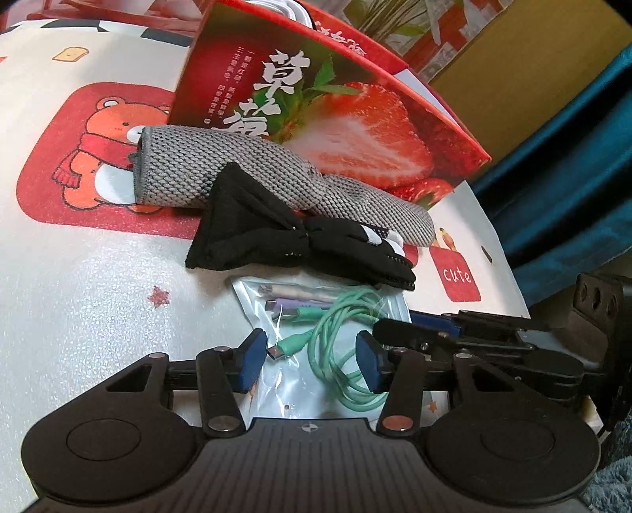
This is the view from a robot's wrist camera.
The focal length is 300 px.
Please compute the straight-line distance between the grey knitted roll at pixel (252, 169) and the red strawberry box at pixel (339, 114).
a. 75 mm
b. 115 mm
a
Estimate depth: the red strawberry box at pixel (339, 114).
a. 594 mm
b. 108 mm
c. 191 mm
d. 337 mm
c
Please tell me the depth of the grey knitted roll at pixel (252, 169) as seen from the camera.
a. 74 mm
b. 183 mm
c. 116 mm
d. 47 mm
b
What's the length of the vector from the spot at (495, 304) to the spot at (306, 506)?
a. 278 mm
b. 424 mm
b
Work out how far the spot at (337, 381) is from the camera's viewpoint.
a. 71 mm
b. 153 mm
b
